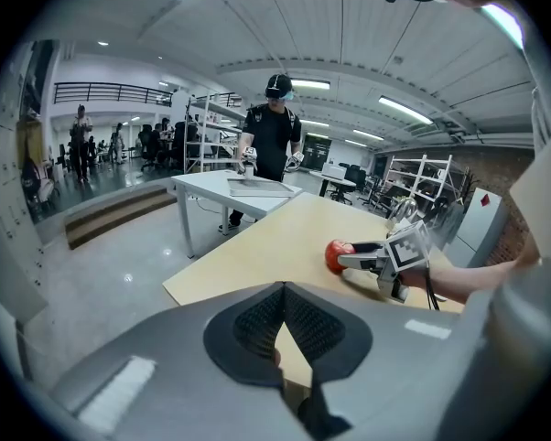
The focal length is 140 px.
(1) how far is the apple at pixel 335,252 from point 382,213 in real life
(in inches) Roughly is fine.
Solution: Roughly 177 inches
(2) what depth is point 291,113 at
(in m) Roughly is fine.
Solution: Roughly 0.99 meters
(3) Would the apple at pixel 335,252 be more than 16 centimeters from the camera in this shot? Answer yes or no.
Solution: Yes
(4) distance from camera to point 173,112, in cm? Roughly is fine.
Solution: Roughly 475 centimeters
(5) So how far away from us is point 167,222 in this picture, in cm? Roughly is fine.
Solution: Roughly 156 centimeters
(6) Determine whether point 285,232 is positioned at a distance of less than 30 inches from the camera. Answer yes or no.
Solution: Yes
